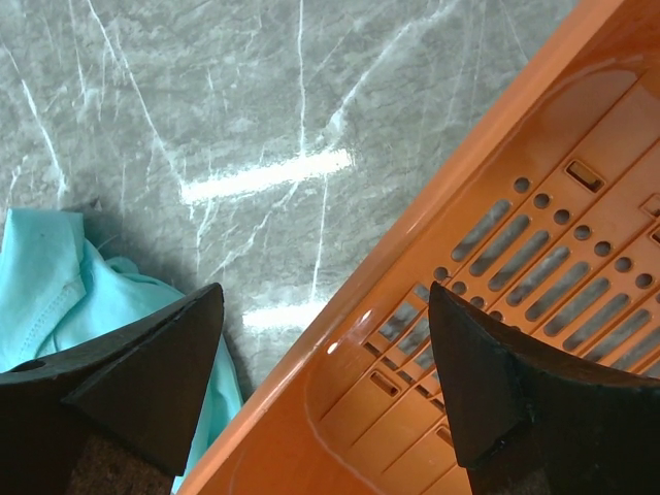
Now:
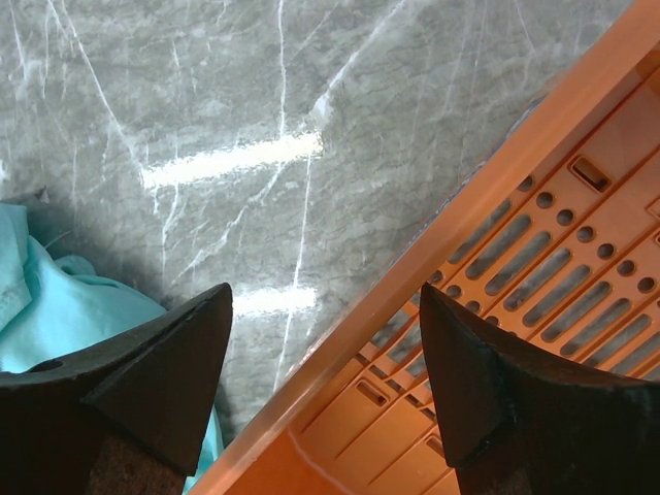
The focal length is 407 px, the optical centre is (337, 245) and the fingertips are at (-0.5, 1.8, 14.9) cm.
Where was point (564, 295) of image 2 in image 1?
[565, 291]
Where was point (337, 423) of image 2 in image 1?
[353, 412]
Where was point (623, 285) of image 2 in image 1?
[621, 281]
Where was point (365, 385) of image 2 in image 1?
[378, 376]
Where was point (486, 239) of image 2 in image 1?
[487, 238]
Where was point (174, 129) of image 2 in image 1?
[208, 144]
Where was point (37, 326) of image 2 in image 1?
[90, 316]
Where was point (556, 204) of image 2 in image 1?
[552, 205]
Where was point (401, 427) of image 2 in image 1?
[412, 417]
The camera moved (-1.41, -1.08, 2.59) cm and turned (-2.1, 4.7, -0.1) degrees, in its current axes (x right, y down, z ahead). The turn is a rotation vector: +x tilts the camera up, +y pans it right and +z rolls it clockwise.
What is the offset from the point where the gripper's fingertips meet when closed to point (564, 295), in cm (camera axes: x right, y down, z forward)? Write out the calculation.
Same point in image 1: (565, 291)
Lens distortion: small
Corrected for the turn = (565, 291) rotated by (2.1, -4.7, 0.1) degrees = (522, 275)
Shift in x = 522 - 564 = -42 px
Pixels from centre = 522 - 337 = 185 px
Depth = (focal length * move right - pixels from centre * move ahead) / shift = (407 * (-1.41) - 185 * 2.59) / (-42) = (-573.87 - 479.15) / (-42) = -1053.02 / (-42) = 25.1 cm
Right of the camera: about 14.2 cm
Down from the camera: about 3.1 cm
Offset = (right, down, depth) - fingertips = (14.2, 3.1, 25.1) - (-0.5, 1.8, 14.9) = (14.7, 1.3, 10.2) cm
Between the fingers? no
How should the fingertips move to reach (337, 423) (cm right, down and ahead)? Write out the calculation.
Same point in image 1: (353, 412)
Lens distortion: small
Corrected for the turn = (353, 412) rotated by (2.1, -4.7, 0.1) degrees = (319, 395)
Shift in y = 395 - 423 = -28 px
Pixels from centre = 395 - 245 = 150 px
Depth = (focal length * move down - pixels from centre * move ahead) / shift = (407 * (-1.08) - 150 * 2.59) / (-28) = (-439.56 - 388.5) / (-28) = -828.06 / (-28) = 29.6 cm
Right of the camera = (x - centre x) * depth / focal length = (337 - 337) * 29.6 / 407 = 0.0 cm
Down from the camera = (y - centre y) * depth / focal length = (423 - 245) * 29.6 / 407 = 12.9 cm
Offset = (right, down, depth) - fingertips = (0.0, 12.9, 29.6) - (-0.5, 1.8, 14.9) = (0.5, 11.1, 14.7) cm
Between the fingers? no
